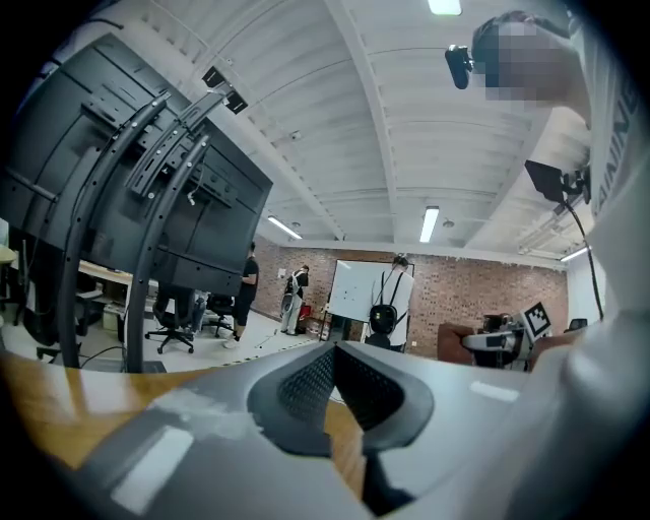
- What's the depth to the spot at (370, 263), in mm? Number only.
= 2281
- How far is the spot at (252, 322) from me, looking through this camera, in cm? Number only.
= 346.5
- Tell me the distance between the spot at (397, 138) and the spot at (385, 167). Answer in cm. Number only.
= 37.2
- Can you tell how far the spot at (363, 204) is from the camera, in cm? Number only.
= 283.6
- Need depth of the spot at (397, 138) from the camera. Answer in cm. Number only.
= 140.7
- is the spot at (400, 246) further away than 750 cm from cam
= no
